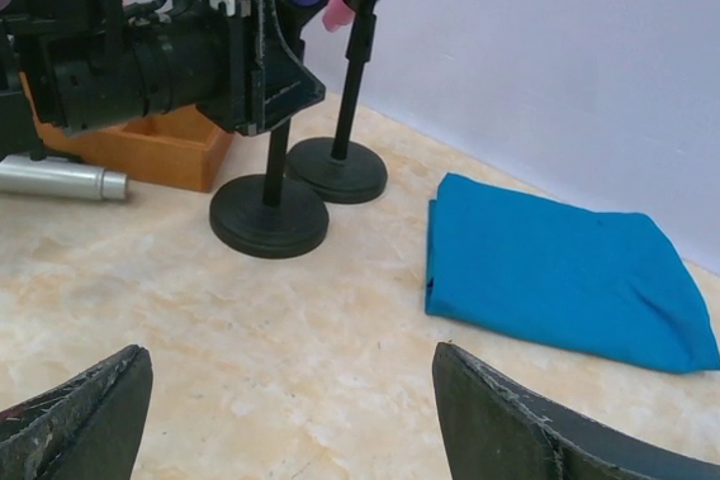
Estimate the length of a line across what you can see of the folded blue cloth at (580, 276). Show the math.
Physical size ~ 24.0 cm
Edge pixels: (427, 244), (705, 303)
Size in pixels = sqrt((705 - 427)**2 + (303 - 244)**2) = 284 px
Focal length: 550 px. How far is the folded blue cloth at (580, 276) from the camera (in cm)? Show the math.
Distance from the camera = focal length * physical size / size in pixels = 550 * 24.0 / 284 = 46.5 cm
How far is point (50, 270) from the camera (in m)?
0.437
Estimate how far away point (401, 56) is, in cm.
71.5
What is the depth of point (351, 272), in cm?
48.6
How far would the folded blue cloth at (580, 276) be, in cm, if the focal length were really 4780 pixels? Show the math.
Distance from the camera = focal length * physical size / size in pixels = 4780 * 24.0 / 284 = 403.9 cm
